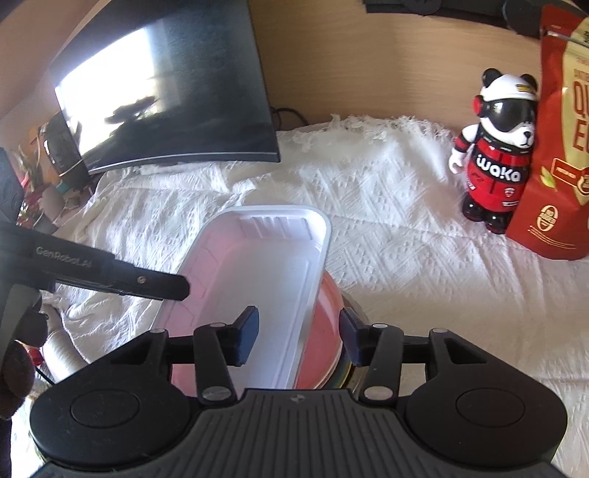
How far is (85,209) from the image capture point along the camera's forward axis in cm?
66.0

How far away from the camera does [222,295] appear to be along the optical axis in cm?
18.2

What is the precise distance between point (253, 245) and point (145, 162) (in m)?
0.544

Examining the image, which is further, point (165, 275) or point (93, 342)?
point (93, 342)

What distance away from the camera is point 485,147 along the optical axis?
276mm

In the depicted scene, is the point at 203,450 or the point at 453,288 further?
the point at 453,288

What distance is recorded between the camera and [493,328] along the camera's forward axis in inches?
10.52

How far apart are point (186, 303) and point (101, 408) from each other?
136 mm

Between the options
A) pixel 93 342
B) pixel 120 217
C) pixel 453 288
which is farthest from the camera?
pixel 120 217

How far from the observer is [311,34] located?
35.1cm

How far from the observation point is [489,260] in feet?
1.061

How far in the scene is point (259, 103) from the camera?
14.34 inches

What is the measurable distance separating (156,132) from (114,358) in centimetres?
56.4

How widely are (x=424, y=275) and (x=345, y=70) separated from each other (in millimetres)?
348

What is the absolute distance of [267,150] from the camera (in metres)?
0.418

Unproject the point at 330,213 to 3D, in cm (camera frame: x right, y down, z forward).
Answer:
(5.0, -5.6, 43.1)

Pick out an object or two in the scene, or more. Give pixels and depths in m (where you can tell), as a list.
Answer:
- white tray [265, 272]: 0.183 m
- red bowl [324, 331]

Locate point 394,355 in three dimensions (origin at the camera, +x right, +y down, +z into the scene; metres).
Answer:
(0.027, 0.030, 0.069)
